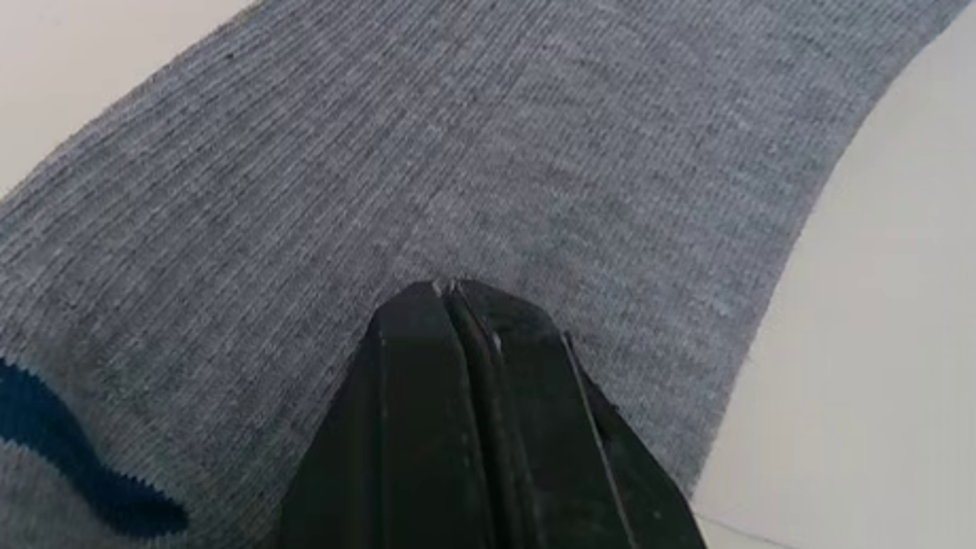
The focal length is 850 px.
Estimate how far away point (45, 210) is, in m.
0.084
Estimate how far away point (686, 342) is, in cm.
9.3
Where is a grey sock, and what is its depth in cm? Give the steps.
Location: (573, 75)
Edge pixels: (250, 9), (702, 457)
Span in the image = √((702 − 250)² + (457 − 9)²) = 636 px
True span ≈ 7.3 cm
Distance = focal length × true span / span in the image = 850 × 7.3 / 636 = 9.8 cm
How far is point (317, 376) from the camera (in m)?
0.088
